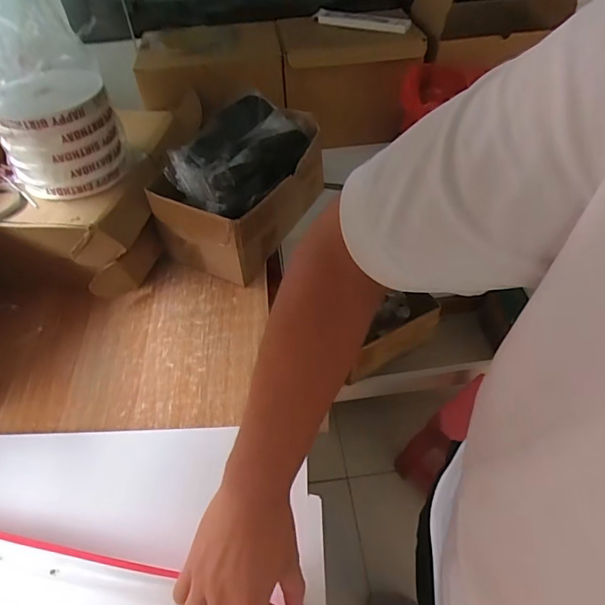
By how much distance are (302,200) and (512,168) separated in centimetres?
53.5

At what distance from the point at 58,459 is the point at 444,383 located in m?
1.041

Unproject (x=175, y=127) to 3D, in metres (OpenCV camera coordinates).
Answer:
(-0.215, -0.296, 0.754)

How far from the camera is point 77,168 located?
0.564 metres

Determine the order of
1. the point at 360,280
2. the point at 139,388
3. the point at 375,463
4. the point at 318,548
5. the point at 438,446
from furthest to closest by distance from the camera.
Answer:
the point at 375,463 → the point at 438,446 → the point at 139,388 → the point at 318,548 → the point at 360,280

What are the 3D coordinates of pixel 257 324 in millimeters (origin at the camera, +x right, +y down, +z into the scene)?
(-60, 30, 599)

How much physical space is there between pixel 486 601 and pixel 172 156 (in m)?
0.560

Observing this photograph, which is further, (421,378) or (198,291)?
(421,378)

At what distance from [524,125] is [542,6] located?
41.77 inches

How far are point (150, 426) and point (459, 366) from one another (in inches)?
37.31

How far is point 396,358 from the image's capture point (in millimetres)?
1227

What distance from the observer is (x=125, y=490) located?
0.449 m

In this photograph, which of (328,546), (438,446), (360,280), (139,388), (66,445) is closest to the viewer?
(360,280)

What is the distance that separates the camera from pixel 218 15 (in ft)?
2.785

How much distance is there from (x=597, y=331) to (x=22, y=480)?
51.9 cm

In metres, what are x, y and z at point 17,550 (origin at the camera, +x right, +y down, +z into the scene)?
(-0.262, 0.227, 0.409)

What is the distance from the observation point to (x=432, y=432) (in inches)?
43.51

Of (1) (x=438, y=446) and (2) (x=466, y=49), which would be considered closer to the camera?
(2) (x=466, y=49)

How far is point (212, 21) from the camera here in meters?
0.862

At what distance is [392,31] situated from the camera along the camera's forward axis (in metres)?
0.793

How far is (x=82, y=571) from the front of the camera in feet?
1.286

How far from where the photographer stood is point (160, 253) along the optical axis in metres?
0.665

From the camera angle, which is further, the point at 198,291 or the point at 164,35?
the point at 164,35
